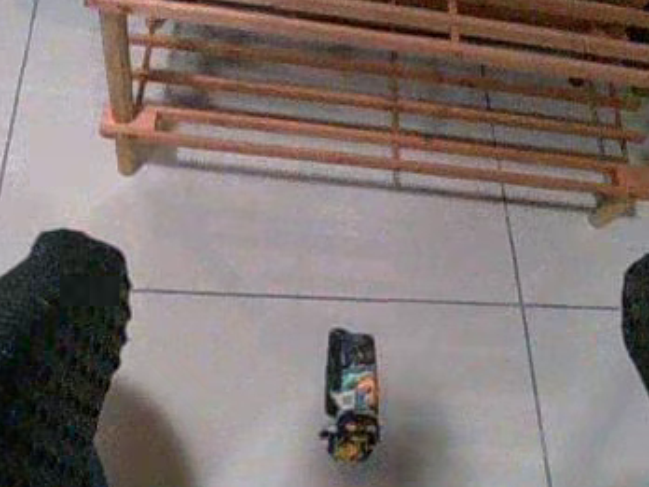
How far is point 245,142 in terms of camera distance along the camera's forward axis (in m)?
0.77

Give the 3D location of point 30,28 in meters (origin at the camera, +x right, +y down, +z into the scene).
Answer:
(-0.328, -0.239, 0.826)

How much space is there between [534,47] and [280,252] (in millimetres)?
359

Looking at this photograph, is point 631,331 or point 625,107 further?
point 625,107

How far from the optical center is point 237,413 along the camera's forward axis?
69.4 centimetres

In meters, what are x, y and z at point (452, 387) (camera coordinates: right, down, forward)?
(0.124, 0.139, 0.738)

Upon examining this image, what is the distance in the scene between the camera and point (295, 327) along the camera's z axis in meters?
0.74

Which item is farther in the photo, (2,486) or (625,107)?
(625,107)

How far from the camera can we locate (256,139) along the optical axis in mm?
811

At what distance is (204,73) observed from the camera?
84.1cm

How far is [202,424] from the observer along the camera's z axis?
0.69 m

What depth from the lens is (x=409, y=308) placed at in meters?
0.76

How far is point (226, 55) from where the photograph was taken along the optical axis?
0.83 m

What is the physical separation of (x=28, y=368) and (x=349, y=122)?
78.9 centimetres

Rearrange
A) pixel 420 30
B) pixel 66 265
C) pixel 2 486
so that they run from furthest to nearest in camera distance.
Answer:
pixel 420 30
pixel 66 265
pixel 2 486

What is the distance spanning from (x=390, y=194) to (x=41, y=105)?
384 millimetres

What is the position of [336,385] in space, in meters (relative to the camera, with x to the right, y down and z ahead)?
(0.011, 0.130, 0.700)

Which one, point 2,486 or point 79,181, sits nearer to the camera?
point 2,486

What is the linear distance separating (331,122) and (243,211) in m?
0.15

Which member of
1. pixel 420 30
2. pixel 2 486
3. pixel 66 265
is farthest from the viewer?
pixel 420 30

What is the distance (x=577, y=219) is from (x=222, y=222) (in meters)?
0.40

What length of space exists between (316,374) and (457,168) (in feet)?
0.88

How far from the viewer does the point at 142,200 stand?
0.77m
